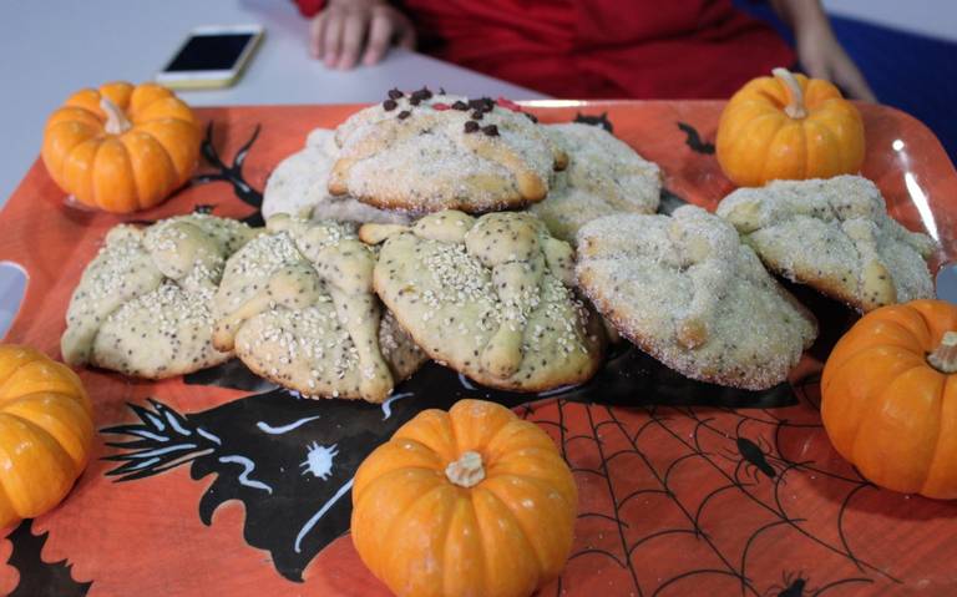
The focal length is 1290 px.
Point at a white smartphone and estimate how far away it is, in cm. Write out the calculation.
Pixel: (212, 56)
Endpoints: (160, 82), (263, 30)
Size in pixels = sqrt((263 - 160)**2 + (82 - 30)**2) = 115 px
Real size ~ 8.6 cm
Distance from the camera = focal length * real size / size in pixels = 1290 * 8.6 / 115 = 96.5 cm
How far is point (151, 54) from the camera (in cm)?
102.9
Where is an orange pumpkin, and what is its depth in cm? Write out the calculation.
Pixel: (121, 146)
Endpoints: (42, 153), (199, 138)
Size in pixels = sqrt((199 - 42)**2 + (153 - 138)**2) = 158 px
Real size ~ 9.8 cm
Distance from the camera = focal length * real size / size in pixels = 1290 * 9.8 / 158 = 80.0 cm
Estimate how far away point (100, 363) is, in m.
0.70
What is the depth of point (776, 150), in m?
0.77
